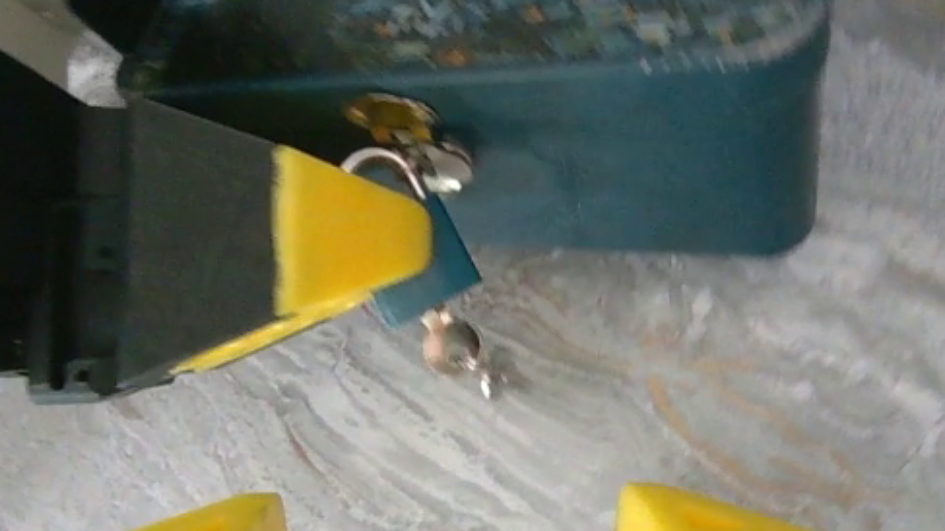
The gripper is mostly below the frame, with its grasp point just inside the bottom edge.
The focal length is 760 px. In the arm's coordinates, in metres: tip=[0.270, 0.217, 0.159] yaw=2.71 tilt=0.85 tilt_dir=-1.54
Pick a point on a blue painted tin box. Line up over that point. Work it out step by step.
Blue painted tin box: at (596, 8)
Spot straight below the gripper: (681, 492)
Offset right in the picture ≈ 0.015 m (measured parallel to the ground, though from here the point appears left of the landing spot)
Offset up in the picture ≈ 0.090 m
Picture right, in the arm's axes = (cos(yaw), sin(yaw)) = (cos(2.71), sin(2.71)) = (-0.908, 0.418)
Picture up, in the arm's axes = (-sin(yaw), cos(yaw)) = (-0.418, -0.908)
Move = offset right * picture right + offset up * picture up = 0.015 * (-0.908, 0.418) + 0.090 * (-0.418, -0.908) = (-0.051, -0.075) m
New position = tip + move = (0.270, 0.217) + (-0.051, -0.075) = (0.219, 0.142) m
Length of the move = sqrt((-0.051)^2 + (-0.075)^2) = 0.091 m
Already lined up (within 0.02 m)? 0.091 >= 0.02, so no
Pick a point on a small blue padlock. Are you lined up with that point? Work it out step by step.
Small blue padlock: at (441, 276)
Spot straight below the gripper: (681, 492)
Offset right in the picture ≈ -0.032 m
Offset up in the picture ≈ 0.049 m
Picture right, in the arm's axes = (cos(yaw), sin(yaw)) = (cos(2.71), sin(2.71)) = (-0.908, 0.418)
Picture up, in the arm's axes = (-sin(yaw), cos(yaw)) = (-0.418, -0.908)
Move = offset right * picture right + offset up * picture up = -0.032 * (-0.908, 0.418) + 0.049 * (-0.418, -0.908) = (0.009, -0.058) m
New position = tip + move = (0.270, 0.217) + (0.009, -0.058) = (0.279, 0.159) m
Length of the move = sqrt(0.009^2 + (-0.058)^2) = 0.059 m
Lined up (within 0.02 m)? 0.059 >= 0.02, so no
